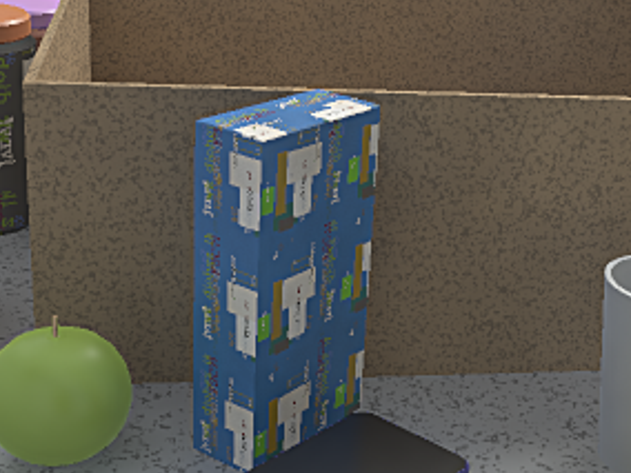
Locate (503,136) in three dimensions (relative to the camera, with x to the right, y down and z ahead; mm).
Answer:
(102, -55, 624)

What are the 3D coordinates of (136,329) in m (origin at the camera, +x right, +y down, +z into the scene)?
(-0.097, 0.051, 0.644)

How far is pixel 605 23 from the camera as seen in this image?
1016 millimetres

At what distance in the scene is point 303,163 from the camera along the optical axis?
0.536 metres

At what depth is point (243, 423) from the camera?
0.567m

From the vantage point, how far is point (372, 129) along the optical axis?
0.573 m

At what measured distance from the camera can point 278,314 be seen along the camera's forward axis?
0.554 m

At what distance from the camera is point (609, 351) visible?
1.863ft

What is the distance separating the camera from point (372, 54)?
3.297ft

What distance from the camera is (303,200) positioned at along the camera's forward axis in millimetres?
544

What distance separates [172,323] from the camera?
645mm
